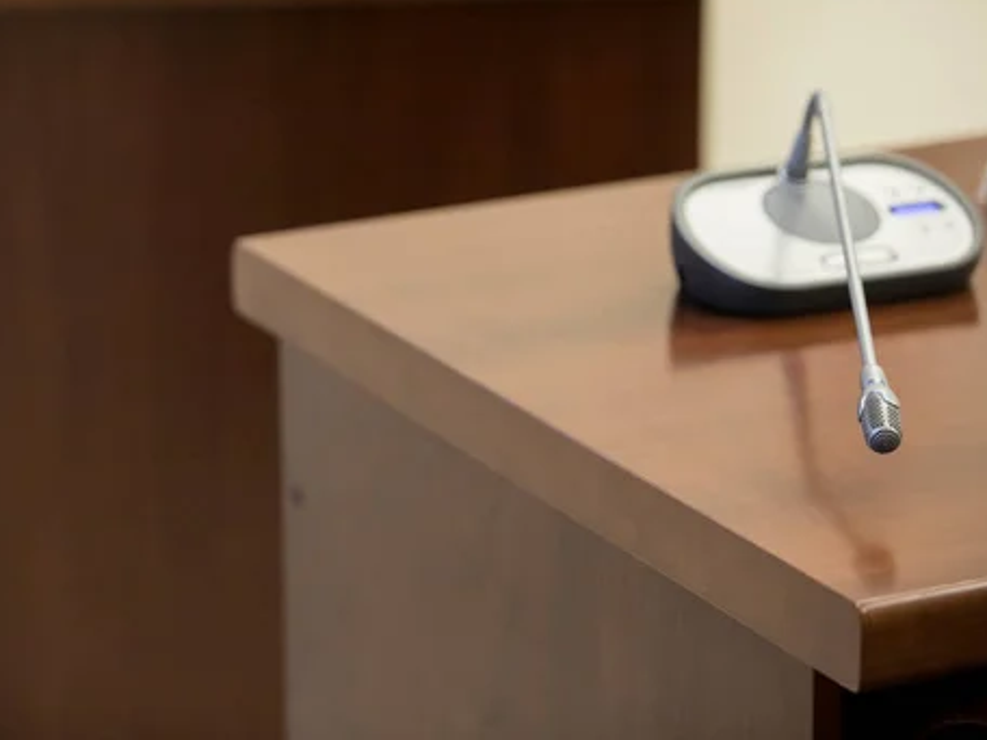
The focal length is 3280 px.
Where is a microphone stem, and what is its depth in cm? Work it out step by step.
Position in the image: (847, 234)
Edges: (817, 91), (871, 366)
Apparent size = √((871 - 817)² + (366 - 91)²) = 280 px
Physical size ≈ 17.0 cm
Distance from the camera = focal length · physical size / apparent size = 3280 · 17.0 / 280 = 199.1 cm
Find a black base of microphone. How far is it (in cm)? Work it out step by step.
Position in the image: (804, 297)
Edges: (676, 269), (977, 262)
Apparent size = √((977 - 676)² + (269 - 262)²) = 301 px
Physical size ≈ 19.2 cm
Distance from the camera = focal length · physical size / apparent size = 3280 · 19.2 / 301 = 209.2 cm
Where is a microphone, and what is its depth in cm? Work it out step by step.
Position in the image: (871, 373)
Edges: (810, 96), (892, 451)
Apparent size = √((892 - 810)² + (451 - 96)²) = 364 px
Physical size ≈ 20.3 cm
Distance from the camera = focal length · physical size / apparent size = 3280 · 20.3 / 364 = 182.9 cm
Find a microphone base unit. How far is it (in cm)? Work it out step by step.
Position in the image: (806, 241)
Edges: (672, 245), (983, 228)
Apparent size = √((983 - 672)² + (245 - 228)²) = 311 px
Physical size ≈ 20.3 cm
Distance from the camera = focal length · physical size / apparent size = 3280 · 20.3 / 311 = 214.1 cm
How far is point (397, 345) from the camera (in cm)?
207.7
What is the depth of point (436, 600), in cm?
219.1
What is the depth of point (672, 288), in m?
2.155
